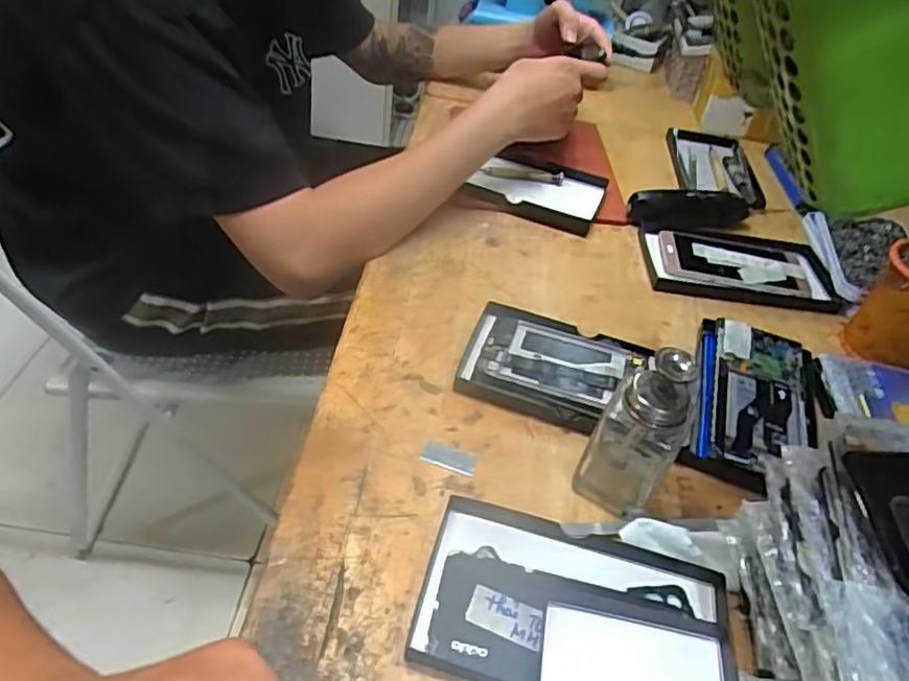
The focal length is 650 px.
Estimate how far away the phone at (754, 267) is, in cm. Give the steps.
Edge pixels: (643, 255), (831, 280)
Real size across the line of sight ≈ 20.0 cm
Apparent size = sqrt((831 - 643)^2 + (280 - 255)^2) = 190 px
Distance from the camera = focal length * real size / apparent size = 650 * 20.0 / 190 = 68.4 cm
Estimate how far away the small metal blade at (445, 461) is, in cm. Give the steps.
Edge pixels: (423, 448), (475, 467)
Real size across the line of sight ≈ 4.0 cm
Apparent size = sqrt((475 - 423)^2 + (467 - 448)^2) = 55 px
Distance from the camera = focal length * real size / apparent size = 650 * 4.0 / 55 = 47.3 cm
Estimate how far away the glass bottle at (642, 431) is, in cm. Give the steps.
Edge pixels: (688, 352), (600, 506)
Real size across the line of sight ≈ 11.7 cm
Apparent size = sqrt((688 - 600)^2 + (506 - 352)^2) = 177 px
Distance from the camera = focal length * real size / apparent size = 650 * 11.7 / 177 = 43.0 cm
